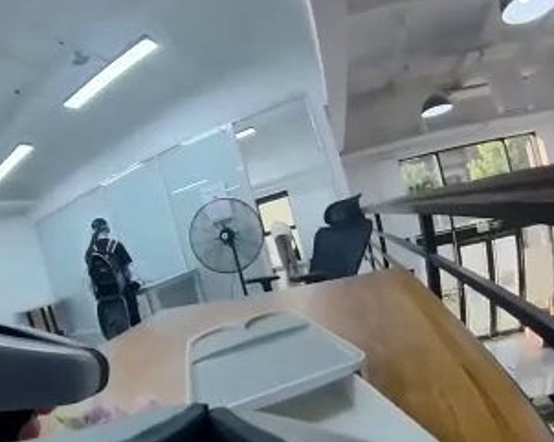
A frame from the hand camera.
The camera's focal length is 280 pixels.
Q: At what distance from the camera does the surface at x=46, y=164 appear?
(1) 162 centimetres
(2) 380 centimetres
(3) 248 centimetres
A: (2) 380 centimetres
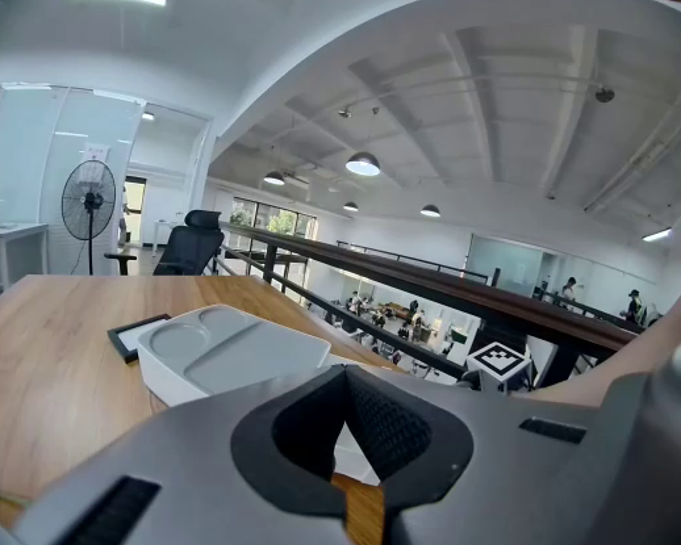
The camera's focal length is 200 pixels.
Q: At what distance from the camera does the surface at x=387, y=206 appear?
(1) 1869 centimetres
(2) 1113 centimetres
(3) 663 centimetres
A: (3) 663 centimetres
